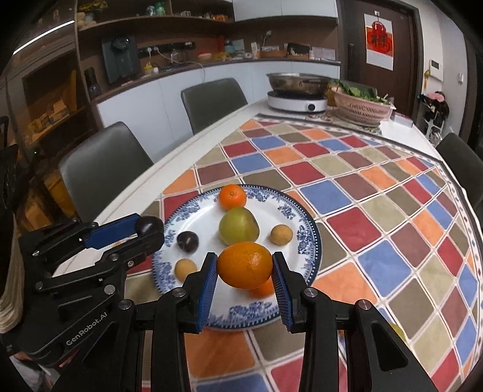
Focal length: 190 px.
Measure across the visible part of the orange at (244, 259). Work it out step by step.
Physical size: about 3.0 cm
Opposite edges: (244, 241), (244, 289)
Size in pixels = 289 - 241 = 48 px
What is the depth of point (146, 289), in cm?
20.0
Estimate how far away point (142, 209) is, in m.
0.311
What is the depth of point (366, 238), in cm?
22.0
